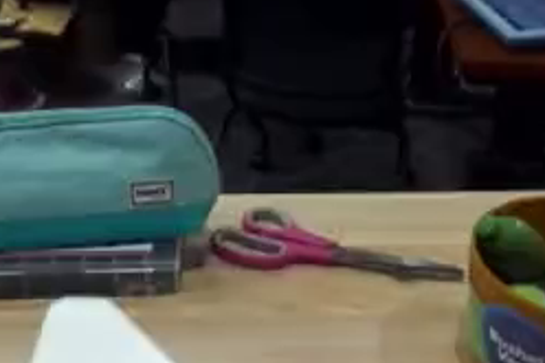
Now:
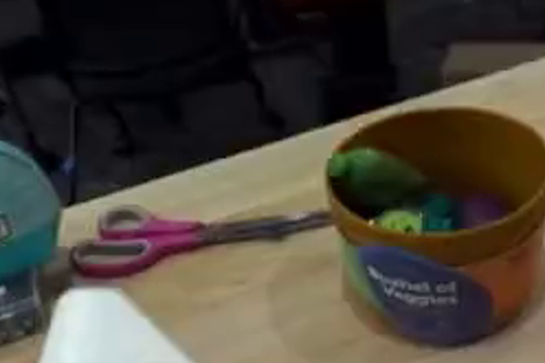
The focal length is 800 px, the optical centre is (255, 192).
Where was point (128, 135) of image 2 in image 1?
[266, 151]
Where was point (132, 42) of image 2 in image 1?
[299, 68]
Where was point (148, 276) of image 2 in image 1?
[278, 275]
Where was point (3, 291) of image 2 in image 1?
[150, 248]
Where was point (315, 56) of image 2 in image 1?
[466, 130]
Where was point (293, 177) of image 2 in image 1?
[432, 228]
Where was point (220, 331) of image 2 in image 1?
[330, 344]
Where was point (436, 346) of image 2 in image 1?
out of view
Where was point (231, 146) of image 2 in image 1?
[360, 192]
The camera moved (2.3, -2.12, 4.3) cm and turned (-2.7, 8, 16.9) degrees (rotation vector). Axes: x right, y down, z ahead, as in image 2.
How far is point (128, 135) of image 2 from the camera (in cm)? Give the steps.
Match in image 1: (266, 151)
Lens distortion: small
Corrected for the turn = (266, 151) rotated by (2.7, -8, -16.9) degrees = (137, 128)
Shift in x = 137 − 128 = 9 px, too small to triangulate
Estimated depth ≈ 258.5 cm
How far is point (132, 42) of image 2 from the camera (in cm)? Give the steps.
Match in image 1: (299, 68)
Lens distortion: small
Corrected for the turn = (299, 68) rotated by (2.7, -8, -16.9) degrees = (144, 38)
Shift in x = 144 − 132 = 12 px
Pixels from centre = 144 − 255 = -111 px
Depth = (focal length × move right − pixels from centre × move ahead) ÷ shift = (800 × 2.3 − (-111) × 4.3) ÷ 12 = (1840 − (-477.3)) ÷ 12 = 2317.3 ÷ 12 = 193.1 cm
